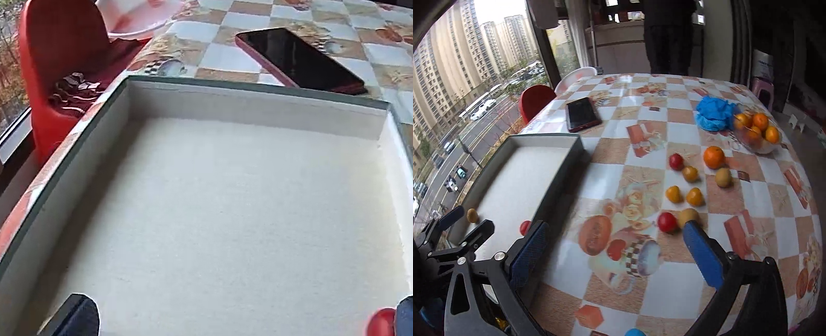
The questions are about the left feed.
[INFO] the red case at pixel (298, 59) camera range: 37 centimetres
[INFO] pixel (3, 323) depth (from camera): 15 centimetres
[INFO] pixel (123, 254) camera depth: 20 centimetres
[INFO] pixel (208, 92) camera distance: 28 centimetres
[INFO] pixel (198, 277) camera distance: 18 centimetres
[INFO] pixel (125, 106) depth from viewpoint: 28 centimetres
[INFO] pixel (91, 78) vs pixel (216, 20) farther: Pixel (91, 78)
[INFO] real distance the red case at pixel (298, 59) to pixel (125, 106): 19 centimetres
